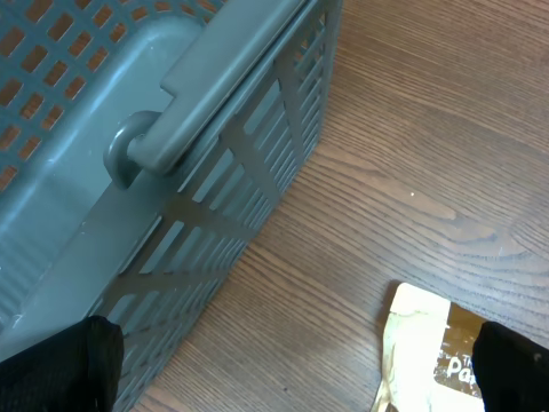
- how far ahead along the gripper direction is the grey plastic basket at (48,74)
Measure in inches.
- Roughly 11.1 in.
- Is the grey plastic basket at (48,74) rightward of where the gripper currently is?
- No.
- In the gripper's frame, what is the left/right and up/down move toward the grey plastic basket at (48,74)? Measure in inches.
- Left: 8.7 in and up: 1.3 in.
